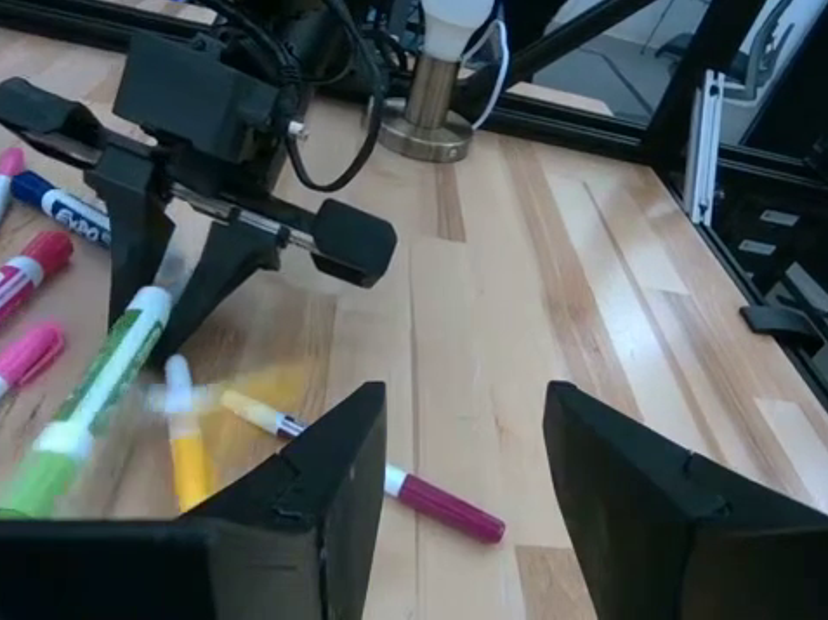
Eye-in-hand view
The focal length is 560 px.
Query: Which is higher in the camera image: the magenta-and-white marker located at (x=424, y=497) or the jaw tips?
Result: In the camera image, the jaw tips appear higher than the magenta-and-white marker located at (x=424, y=497).
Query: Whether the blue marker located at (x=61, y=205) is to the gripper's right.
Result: No
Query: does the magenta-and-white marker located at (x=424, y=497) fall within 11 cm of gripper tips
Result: No
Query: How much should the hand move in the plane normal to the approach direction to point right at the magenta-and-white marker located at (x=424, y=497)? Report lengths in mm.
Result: Go 8 mm left and 99 mm down.
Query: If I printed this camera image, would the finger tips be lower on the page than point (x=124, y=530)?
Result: No.
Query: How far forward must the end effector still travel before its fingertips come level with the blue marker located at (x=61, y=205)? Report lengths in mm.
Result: 221 mm ahead.
